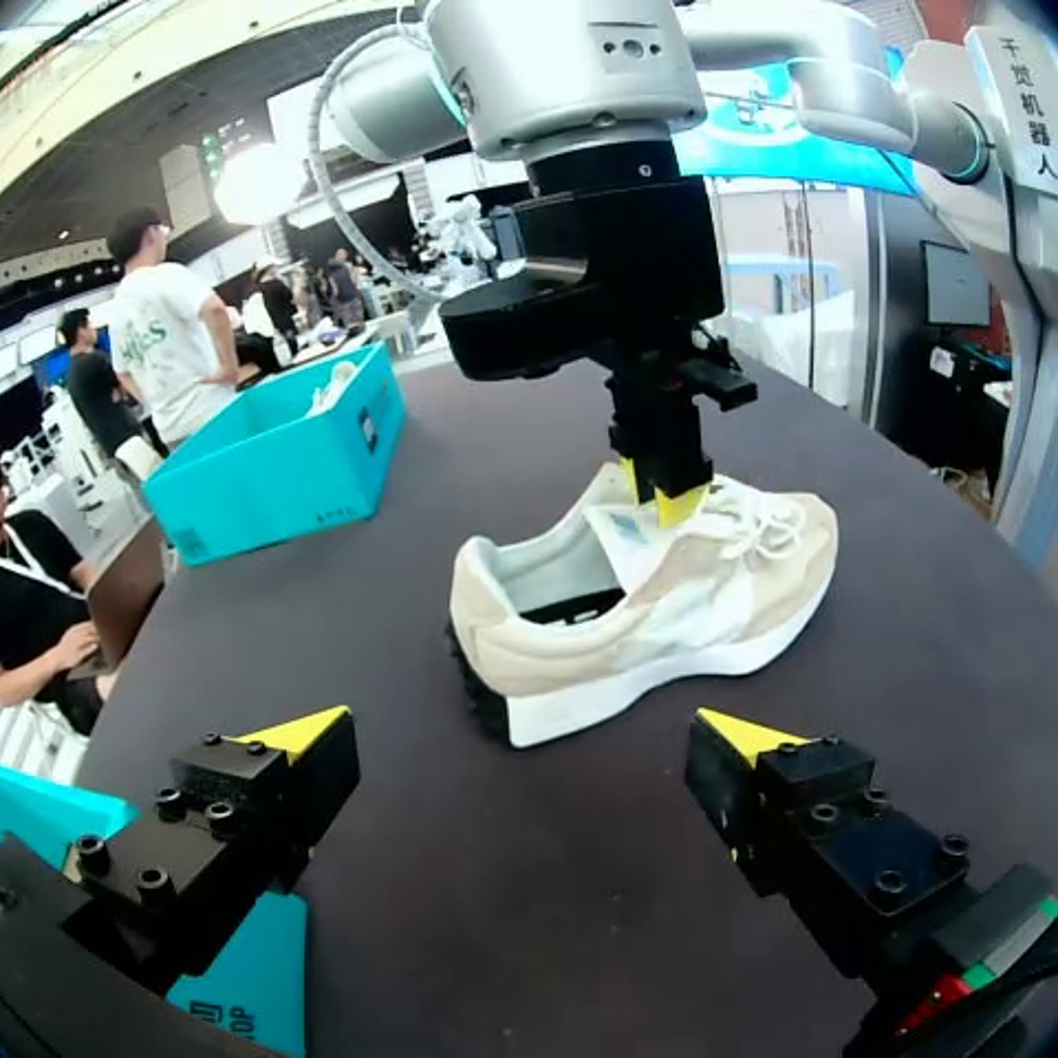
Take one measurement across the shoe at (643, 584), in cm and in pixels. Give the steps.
Real size ≈ 13.5 cm
Edges: (604, 467), (675, 678)
Size in the image = √((675 - 604)² + (678 - 467)²) = 223 px
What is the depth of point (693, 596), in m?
0.234
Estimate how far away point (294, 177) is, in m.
3.507
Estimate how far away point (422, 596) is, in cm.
39.7
